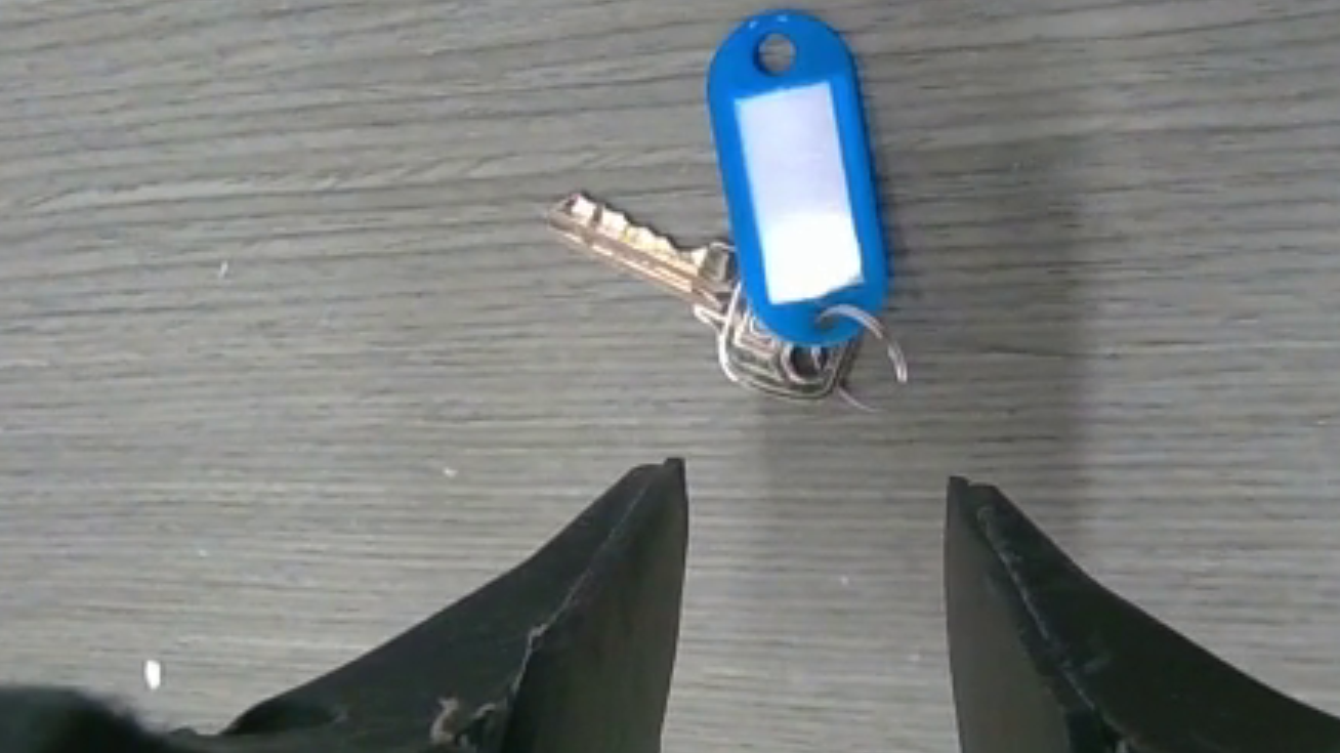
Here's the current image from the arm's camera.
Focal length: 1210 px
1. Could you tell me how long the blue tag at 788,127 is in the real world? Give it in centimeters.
4.8 cm.
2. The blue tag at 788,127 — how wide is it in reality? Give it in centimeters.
2.2 cm.
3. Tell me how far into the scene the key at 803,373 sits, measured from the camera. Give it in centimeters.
18.5 cm.
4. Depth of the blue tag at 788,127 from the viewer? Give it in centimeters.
17.4 cm.
